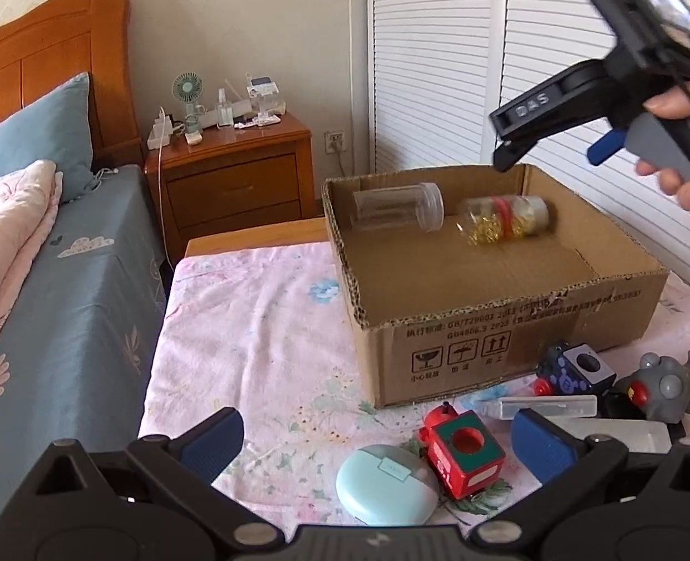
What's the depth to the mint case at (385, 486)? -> 0.206 m
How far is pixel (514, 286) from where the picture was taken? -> 0.343 m
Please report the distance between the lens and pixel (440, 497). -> 0.216 m
